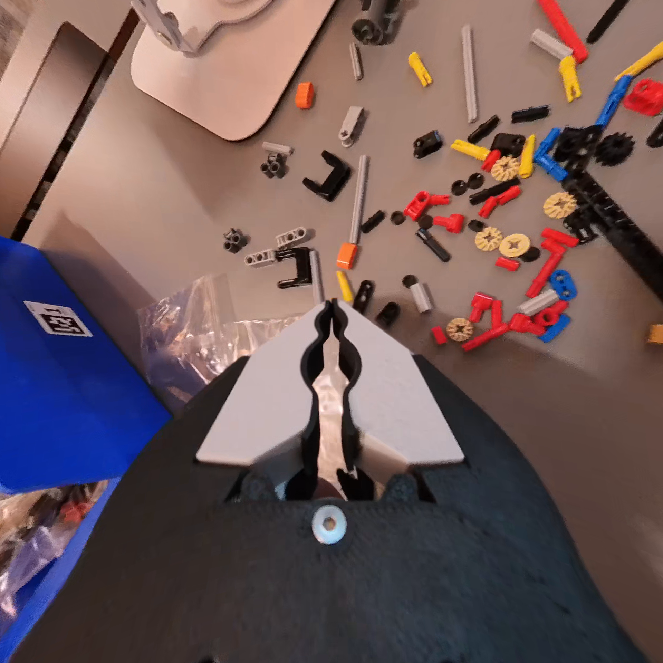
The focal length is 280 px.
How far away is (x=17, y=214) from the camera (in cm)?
30.2

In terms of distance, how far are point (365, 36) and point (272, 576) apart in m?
0.258

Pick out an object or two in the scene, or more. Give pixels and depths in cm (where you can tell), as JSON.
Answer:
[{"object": "grey axle", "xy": [315, 276], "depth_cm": 17.9}, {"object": "yellow pin", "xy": [344, 290], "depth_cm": 17.2}, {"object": "empty clear bag", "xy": [201, 330]}, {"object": "grey table", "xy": [161, 201], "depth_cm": 23.3}]

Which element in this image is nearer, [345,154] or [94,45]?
[345,154]

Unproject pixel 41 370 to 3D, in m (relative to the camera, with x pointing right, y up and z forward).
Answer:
(-0.176, -0.024, 0.168)

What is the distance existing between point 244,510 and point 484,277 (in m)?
0.154

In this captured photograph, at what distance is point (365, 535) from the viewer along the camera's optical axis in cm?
4.8

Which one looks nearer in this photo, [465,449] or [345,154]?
[465,449]

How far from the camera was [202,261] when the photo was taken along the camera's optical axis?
215 mm

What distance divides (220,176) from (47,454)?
0.202 m

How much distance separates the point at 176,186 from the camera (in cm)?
22.8

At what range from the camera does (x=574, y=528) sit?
133mm

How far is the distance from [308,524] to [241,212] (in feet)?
0.682

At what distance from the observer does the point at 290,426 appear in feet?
0.233

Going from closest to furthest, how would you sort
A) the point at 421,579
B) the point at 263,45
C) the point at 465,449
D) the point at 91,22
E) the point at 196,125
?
the point at 421,579
the point at 465,449
the point at 263,45
the point at 196,125
the point at 91,22

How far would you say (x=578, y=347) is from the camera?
5.35 inches

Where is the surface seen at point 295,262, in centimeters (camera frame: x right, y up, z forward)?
(-2.4, 4.7, 18.9)

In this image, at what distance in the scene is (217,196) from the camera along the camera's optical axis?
214mm
